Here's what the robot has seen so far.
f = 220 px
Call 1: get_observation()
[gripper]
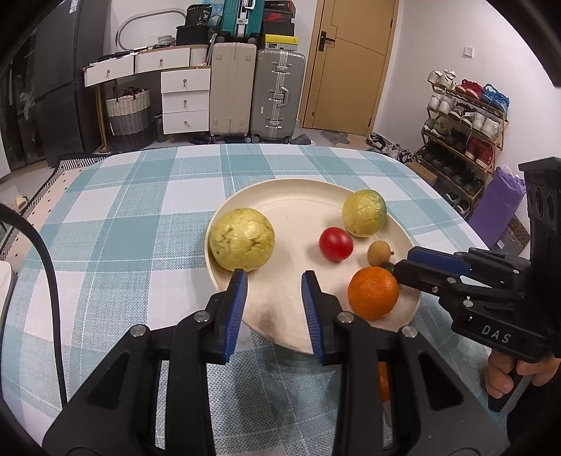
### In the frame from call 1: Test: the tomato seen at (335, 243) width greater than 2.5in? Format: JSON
{"value": false}

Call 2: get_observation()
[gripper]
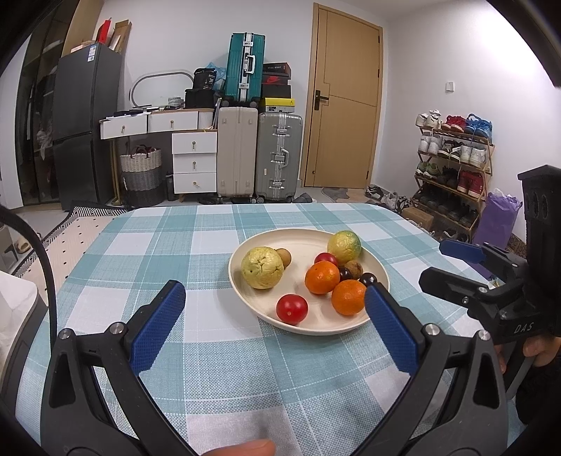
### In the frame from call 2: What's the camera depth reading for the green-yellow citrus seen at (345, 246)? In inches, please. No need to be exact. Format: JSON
{"value_in": 13}

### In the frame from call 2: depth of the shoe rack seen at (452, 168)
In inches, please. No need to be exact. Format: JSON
{"value_in": 57}

